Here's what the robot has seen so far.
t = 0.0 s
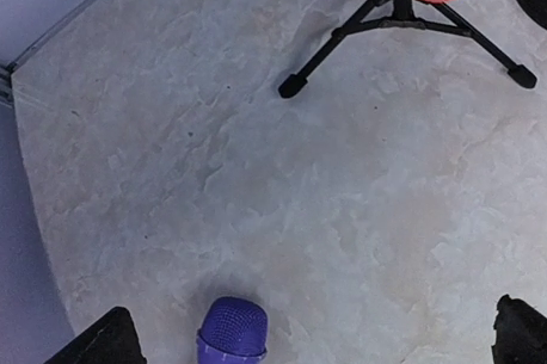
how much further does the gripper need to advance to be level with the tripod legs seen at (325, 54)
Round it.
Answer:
About 23 cm
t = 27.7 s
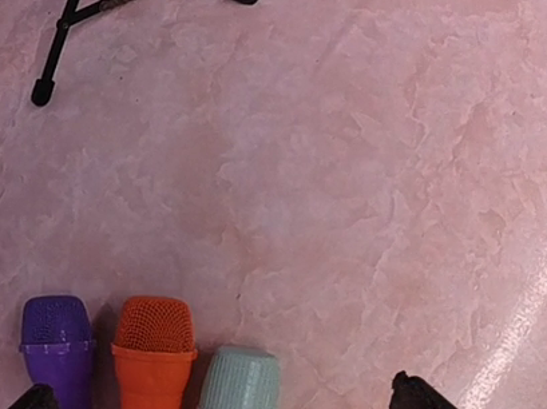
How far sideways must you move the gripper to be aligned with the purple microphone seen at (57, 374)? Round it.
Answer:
10 cm to the left
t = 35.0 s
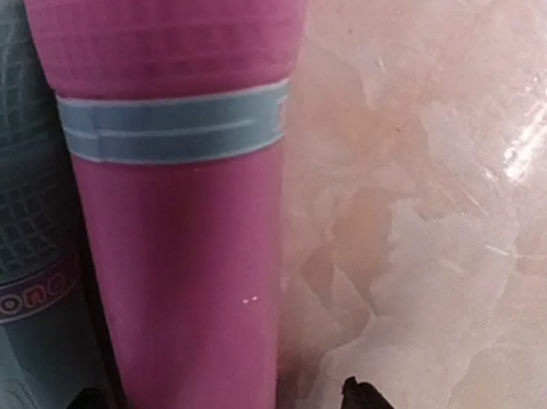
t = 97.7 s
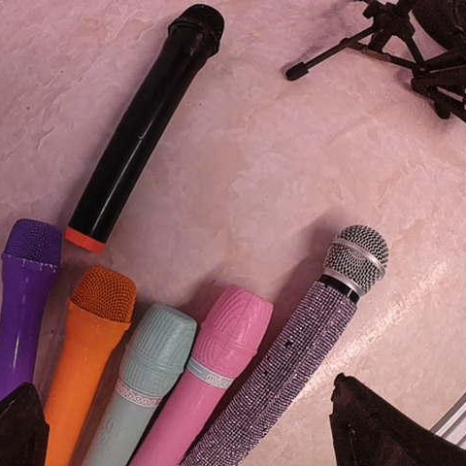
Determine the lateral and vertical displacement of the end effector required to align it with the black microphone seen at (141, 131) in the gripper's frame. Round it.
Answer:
3 cm to the left, 5 cm up
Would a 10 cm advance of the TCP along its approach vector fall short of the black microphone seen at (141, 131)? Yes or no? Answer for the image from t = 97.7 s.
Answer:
Yes
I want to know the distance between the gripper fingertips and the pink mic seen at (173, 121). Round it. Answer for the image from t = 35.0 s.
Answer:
About 7 cm
